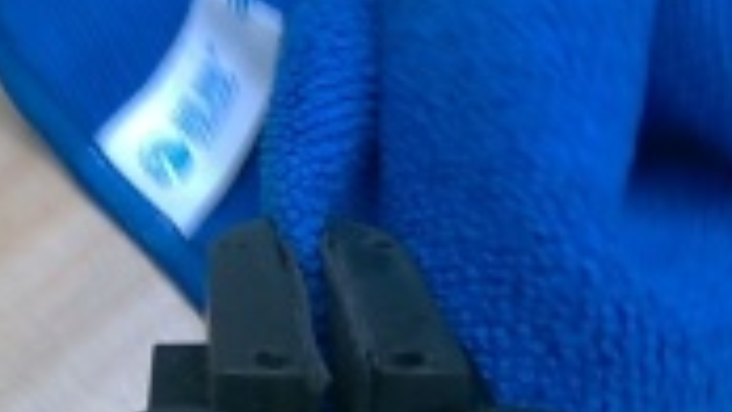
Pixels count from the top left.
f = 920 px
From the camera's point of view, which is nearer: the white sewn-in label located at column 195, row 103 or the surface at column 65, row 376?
the surface at column 65, row 376
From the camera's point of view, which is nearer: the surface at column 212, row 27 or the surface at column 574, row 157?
the surface at column 574, row 157
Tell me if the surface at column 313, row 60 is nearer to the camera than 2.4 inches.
no
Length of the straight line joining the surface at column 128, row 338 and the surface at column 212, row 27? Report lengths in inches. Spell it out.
two inches
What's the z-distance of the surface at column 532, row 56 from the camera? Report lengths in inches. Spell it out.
five inches
